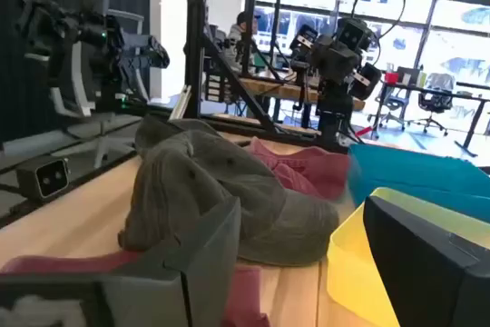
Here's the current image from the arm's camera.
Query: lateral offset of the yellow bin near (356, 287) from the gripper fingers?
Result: right 6.2 centimetres
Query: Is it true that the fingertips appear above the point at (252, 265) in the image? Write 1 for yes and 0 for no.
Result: 1
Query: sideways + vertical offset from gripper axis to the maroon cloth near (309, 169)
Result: right 3.9 centimetres, then down 13.9 centimetres
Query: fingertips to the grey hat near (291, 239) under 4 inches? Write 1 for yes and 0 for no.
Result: 0
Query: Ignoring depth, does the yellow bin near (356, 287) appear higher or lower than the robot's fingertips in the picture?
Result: lower
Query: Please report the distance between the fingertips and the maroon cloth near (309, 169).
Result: approx. 42.5 centimetres
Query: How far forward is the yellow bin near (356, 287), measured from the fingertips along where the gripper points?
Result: approx. 13.0 centimetres
